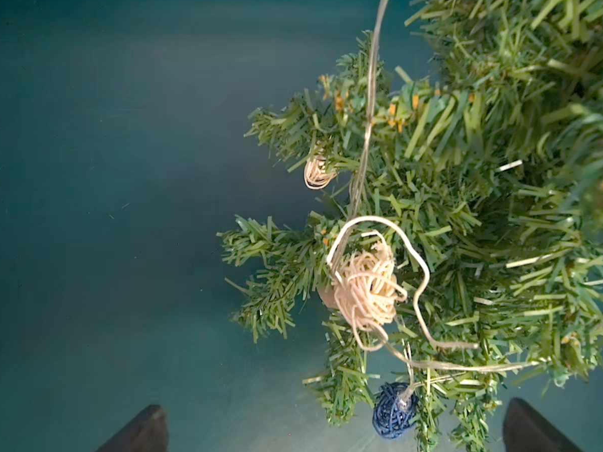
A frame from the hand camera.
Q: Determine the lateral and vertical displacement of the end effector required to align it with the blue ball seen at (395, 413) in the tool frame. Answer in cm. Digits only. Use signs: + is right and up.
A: (3.8, -10.8)
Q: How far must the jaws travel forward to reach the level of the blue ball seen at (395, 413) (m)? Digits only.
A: 0.071
